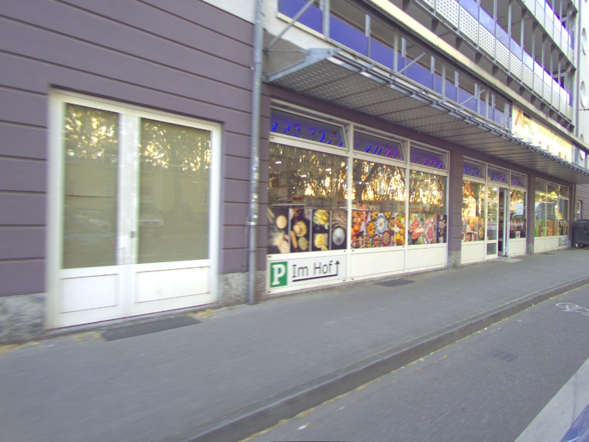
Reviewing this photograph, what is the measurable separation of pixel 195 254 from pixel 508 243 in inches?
457

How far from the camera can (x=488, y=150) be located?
10477 millimetres

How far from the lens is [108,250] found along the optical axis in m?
4.29

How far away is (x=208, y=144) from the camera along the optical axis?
5055mm

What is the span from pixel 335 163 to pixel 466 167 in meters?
4.31

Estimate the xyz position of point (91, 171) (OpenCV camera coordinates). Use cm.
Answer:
(-224, -53, 415)

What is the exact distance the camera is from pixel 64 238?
402 cm

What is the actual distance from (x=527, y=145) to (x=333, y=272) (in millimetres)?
6681

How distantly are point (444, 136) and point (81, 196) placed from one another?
7803 mm

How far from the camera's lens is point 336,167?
13.9 meters

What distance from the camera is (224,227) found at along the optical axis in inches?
200

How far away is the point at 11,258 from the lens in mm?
3589

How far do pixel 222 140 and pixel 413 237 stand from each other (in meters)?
5.17

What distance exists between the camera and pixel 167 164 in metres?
4.69

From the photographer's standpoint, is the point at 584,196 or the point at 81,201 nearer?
the point at 81,201

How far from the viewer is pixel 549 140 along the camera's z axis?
34.1ft

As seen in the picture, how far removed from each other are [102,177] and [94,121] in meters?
0.60

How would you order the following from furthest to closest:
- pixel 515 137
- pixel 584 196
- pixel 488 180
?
pixel 584 196 > pixel 488 180 > pixel 515 137

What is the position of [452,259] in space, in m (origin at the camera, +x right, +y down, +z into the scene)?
(4.16, 0.96, 9.39)

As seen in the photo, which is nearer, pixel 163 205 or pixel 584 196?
pixel 163 205

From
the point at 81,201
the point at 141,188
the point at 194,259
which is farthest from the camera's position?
the point at 194,259

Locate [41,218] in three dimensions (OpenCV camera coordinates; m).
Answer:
(-2.49, -0.02, 3.74)

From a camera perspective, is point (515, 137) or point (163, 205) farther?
point (515, 137)
